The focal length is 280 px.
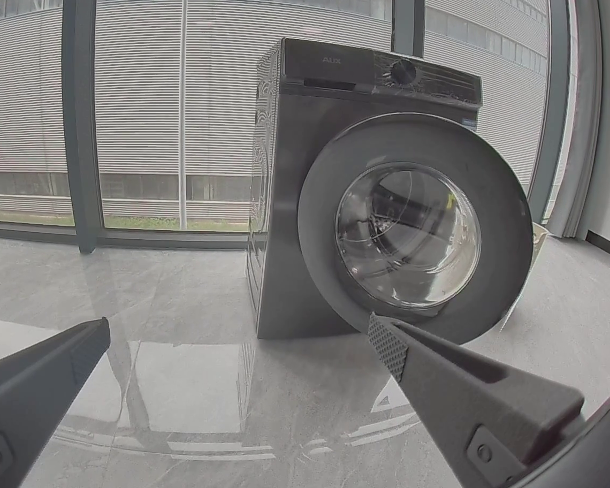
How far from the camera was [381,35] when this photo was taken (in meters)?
1.09

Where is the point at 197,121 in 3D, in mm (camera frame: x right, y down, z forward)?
(-450, -519, 1046)

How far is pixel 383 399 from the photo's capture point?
74.6 centimetres

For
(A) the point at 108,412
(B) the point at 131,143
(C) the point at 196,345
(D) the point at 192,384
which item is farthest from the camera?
(B) the point at 131,143

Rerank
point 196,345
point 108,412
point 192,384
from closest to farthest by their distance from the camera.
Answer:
point 108,412 → point 192,384 → point 196,345

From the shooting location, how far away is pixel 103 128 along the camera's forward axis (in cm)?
92.5

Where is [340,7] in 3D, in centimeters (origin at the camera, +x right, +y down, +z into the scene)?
(22.3, -102.5, 97.8)

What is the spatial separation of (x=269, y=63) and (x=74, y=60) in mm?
807

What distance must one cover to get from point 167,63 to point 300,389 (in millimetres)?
1265

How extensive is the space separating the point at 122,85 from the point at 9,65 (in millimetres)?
621

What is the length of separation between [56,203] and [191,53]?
1.01m

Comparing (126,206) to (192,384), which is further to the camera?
(126,206)

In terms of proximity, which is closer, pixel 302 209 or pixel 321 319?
pixel 302 209

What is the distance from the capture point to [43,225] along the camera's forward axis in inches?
40.66

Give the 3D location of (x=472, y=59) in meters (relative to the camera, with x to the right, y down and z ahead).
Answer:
(0.973, -0.914, 1.230)

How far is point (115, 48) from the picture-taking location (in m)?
0.78

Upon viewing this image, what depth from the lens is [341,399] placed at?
73.0 centimetres

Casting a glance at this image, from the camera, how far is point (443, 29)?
1097mm

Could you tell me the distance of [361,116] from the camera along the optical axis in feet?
1.94

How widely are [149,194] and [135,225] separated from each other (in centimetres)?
18.6

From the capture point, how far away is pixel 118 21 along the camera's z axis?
0.72 meters

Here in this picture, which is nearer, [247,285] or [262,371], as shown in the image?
[262,371]

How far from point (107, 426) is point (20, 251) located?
103.8 cm
